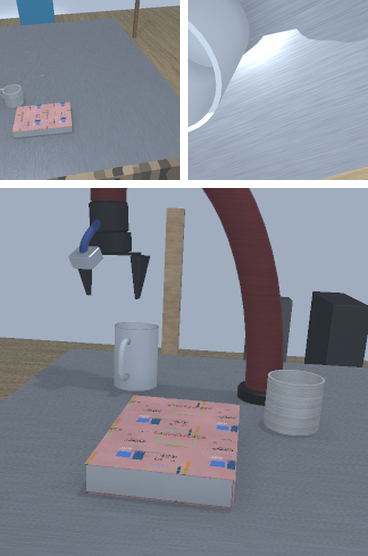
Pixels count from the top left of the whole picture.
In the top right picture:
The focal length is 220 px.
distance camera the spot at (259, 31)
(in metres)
The depth is 0.211 metres.
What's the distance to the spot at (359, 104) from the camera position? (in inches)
I'd estimate 9.7 inches.
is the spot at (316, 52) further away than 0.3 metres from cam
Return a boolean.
false
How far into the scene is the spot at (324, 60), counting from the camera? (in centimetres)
I'd estimate 22.3 centimetres.
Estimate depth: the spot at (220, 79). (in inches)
4.5 inches.
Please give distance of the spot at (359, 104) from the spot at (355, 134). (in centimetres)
Just about 4.2 centimetres.
